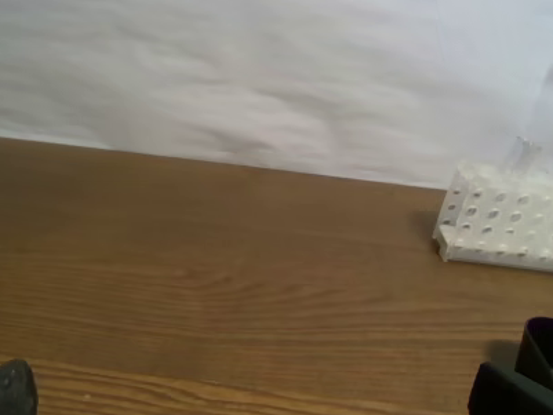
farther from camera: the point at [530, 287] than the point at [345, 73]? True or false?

false

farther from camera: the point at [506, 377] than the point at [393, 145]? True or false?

false

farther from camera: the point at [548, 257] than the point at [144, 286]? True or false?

true

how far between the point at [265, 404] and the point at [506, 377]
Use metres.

around 0.238 m

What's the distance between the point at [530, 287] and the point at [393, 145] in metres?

around 0.250 m

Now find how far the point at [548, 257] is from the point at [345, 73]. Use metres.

around 0.311 m

